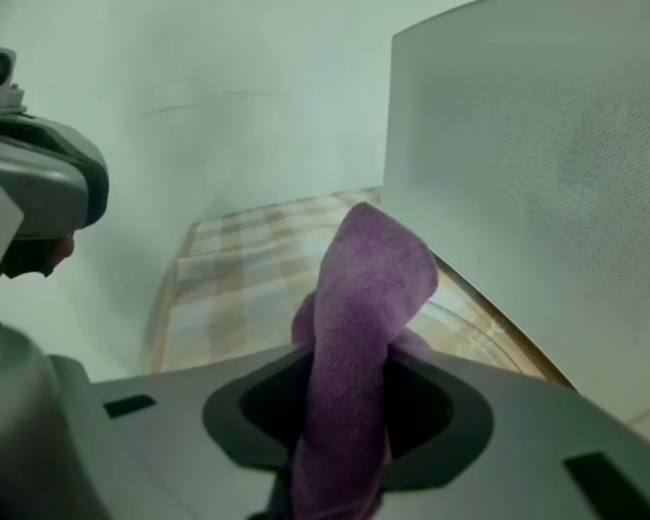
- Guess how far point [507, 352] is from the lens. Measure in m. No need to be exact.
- around 0.11 meters
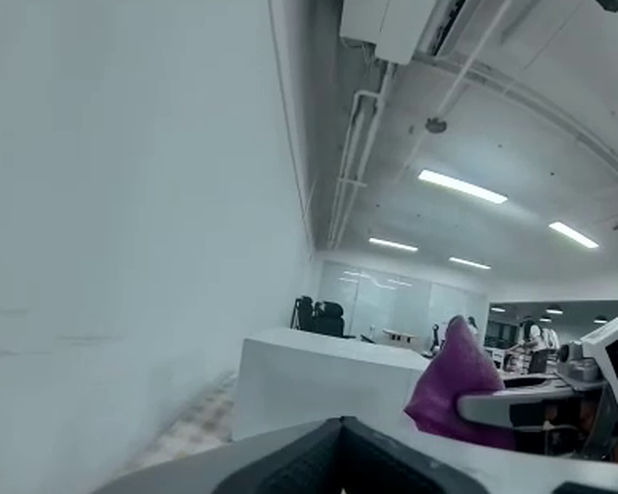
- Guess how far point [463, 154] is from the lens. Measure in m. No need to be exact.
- around 3.17 meters
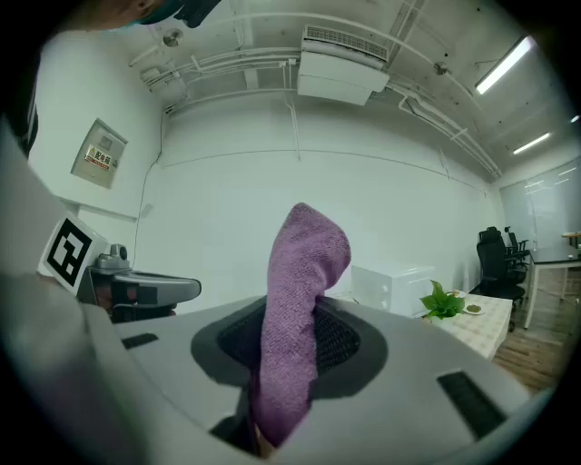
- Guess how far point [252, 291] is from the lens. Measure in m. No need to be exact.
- around 1.12 meters
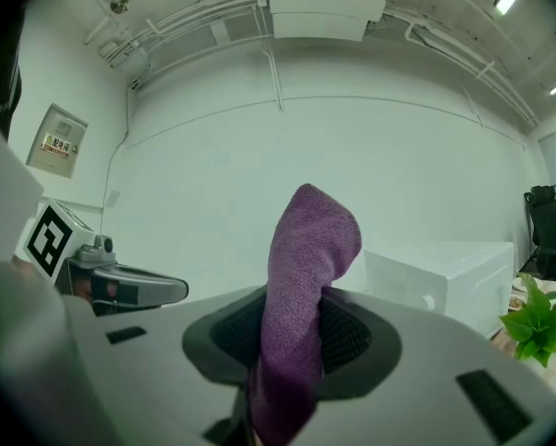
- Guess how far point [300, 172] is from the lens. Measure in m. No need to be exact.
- around 0.92 meters
